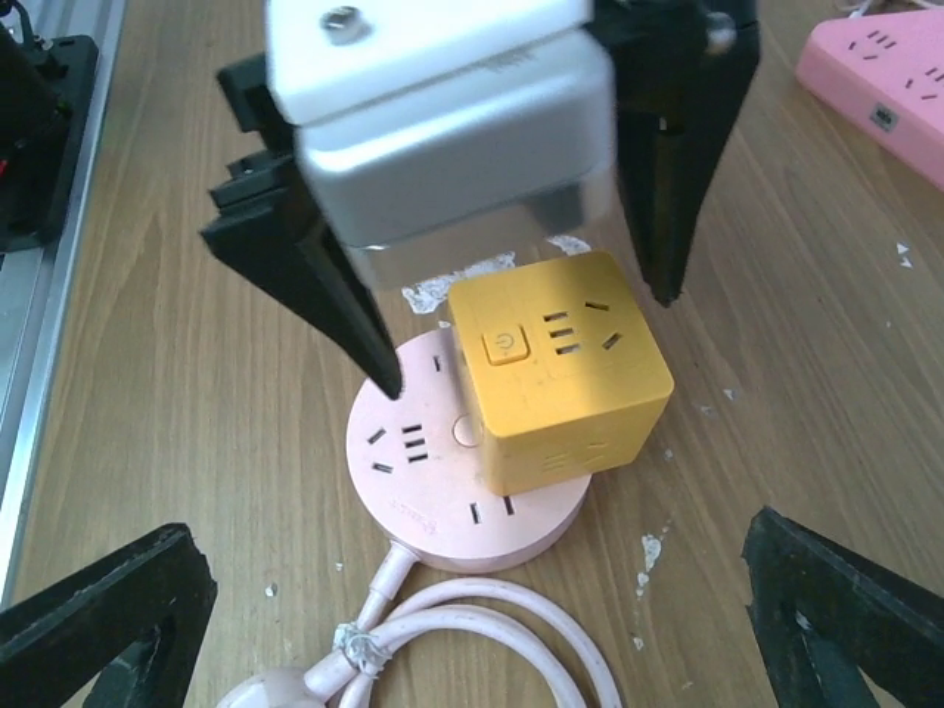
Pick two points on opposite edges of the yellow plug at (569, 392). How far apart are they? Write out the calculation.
Real span ≈ 7.5 cm
Edges: (539, 263), (588, 472)
Span in pixels = √((588 − 539)² + (472 − 263)²) = 215 px
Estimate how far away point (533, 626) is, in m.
0.22
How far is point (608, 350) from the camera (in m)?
0.18
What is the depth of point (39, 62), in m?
0.40
